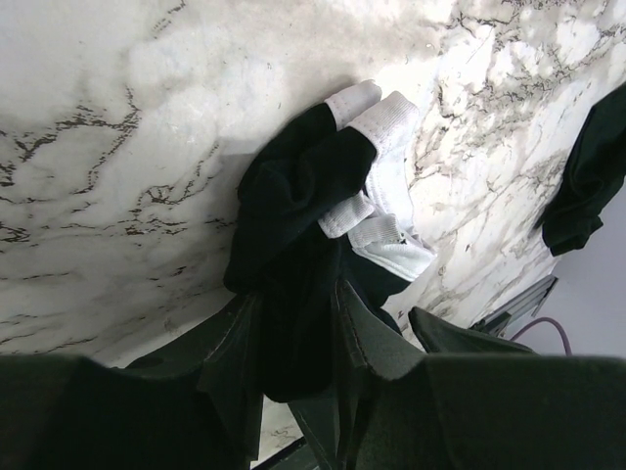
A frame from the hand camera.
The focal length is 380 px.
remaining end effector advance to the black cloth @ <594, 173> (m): 0.21
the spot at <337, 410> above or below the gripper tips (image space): below
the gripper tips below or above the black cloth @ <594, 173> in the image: below
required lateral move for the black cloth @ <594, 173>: right
